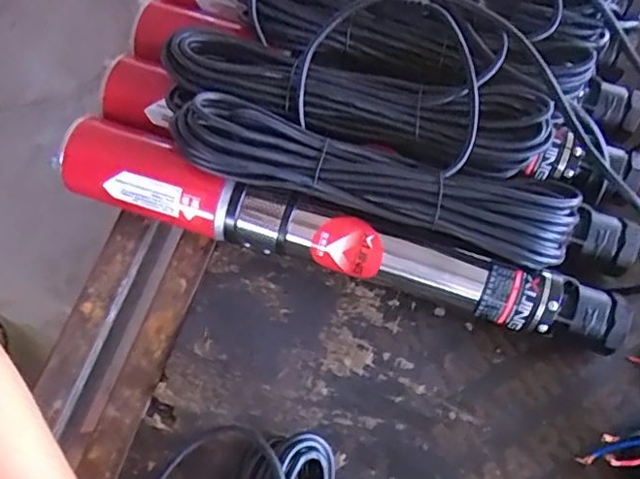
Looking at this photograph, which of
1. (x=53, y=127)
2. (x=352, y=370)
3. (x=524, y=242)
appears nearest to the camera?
(x=524, y=242)

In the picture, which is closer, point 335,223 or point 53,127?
point 335,223

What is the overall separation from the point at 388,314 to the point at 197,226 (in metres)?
0.20

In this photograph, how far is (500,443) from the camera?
0.51 m

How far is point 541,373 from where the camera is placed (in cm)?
51.7

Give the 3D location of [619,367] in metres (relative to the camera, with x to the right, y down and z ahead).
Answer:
(0.281, 0.121, 0.540)

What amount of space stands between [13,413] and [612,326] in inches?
18.00

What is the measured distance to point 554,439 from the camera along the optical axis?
501 mm

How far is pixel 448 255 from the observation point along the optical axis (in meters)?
0.52

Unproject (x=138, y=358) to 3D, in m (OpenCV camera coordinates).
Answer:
(-0.164, 0.108, 0.533)

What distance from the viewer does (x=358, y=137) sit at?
0.53 m

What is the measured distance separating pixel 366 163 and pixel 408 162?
4.1 cm

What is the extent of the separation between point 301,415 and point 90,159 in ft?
0.99

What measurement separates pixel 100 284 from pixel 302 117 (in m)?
0.25

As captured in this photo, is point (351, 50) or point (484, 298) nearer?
point (484, 298)

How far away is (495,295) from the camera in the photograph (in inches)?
19.79

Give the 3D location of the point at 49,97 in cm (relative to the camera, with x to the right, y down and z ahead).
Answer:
(-83.3, -43.8, 182.1)

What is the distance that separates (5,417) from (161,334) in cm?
23.4

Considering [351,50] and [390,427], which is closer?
[390,427]

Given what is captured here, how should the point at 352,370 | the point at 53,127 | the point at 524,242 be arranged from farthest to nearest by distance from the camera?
the point at 53,127 > the point at 352,370 > the point at 524,242

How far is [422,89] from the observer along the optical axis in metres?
0.54

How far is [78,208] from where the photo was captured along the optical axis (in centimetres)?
168.1

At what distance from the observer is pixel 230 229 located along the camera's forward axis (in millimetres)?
539
